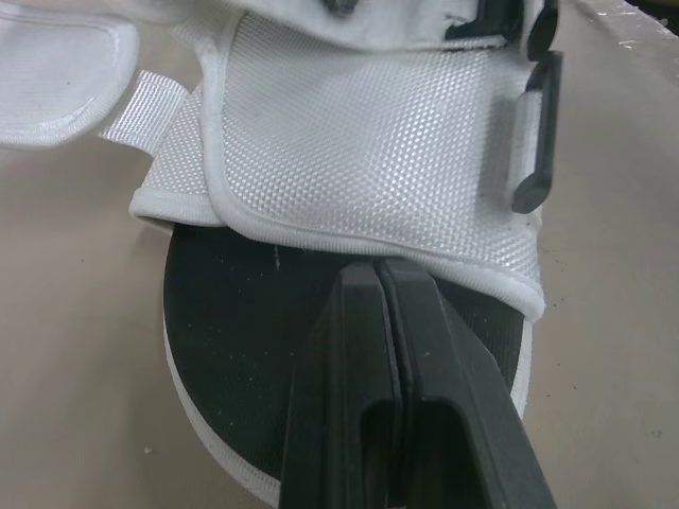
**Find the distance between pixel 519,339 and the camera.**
9.5 centimetres

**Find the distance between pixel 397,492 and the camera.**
6.2 centimetres

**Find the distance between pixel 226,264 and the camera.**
10.8 centimetres

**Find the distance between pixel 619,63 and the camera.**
22.9 centimetres

